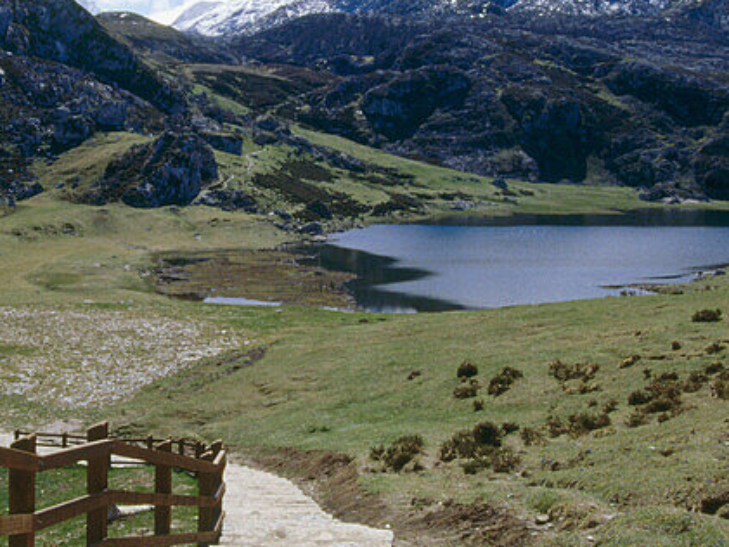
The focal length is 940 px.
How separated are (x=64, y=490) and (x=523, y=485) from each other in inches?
436

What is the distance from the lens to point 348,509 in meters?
18.4

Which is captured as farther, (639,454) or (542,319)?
(542,319)

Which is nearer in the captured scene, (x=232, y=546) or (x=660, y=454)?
(x=232, y=546)

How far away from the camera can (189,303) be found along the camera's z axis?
7342 centimetres

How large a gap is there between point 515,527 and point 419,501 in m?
2.98

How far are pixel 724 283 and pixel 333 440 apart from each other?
3171cm

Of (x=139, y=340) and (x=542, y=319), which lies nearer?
(x=542, y=319)

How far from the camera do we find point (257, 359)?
44.4m

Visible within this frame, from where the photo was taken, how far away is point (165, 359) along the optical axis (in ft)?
153

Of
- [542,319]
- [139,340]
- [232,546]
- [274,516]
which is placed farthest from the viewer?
[139,340]

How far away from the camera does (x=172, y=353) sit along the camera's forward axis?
47.8 meters

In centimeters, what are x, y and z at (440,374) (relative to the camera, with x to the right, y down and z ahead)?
(241, 346, 3275)

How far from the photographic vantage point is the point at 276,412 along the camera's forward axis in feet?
107

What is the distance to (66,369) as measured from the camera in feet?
141

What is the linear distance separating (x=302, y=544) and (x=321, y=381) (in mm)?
21870

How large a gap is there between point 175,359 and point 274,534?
1262 inches

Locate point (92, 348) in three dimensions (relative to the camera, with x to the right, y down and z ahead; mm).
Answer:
(-14383, 3991, 47974)

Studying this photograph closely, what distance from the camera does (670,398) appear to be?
2325cm

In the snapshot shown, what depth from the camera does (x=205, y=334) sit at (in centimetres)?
5318

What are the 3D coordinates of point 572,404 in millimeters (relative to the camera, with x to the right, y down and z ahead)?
(5184, 3370, 25238)

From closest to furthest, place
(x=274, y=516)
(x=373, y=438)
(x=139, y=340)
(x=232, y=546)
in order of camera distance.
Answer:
(x=232, y=546) → (x=274, y=516) → (x=373, y=438) → (x=139, y=340)

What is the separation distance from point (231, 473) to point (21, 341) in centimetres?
2930
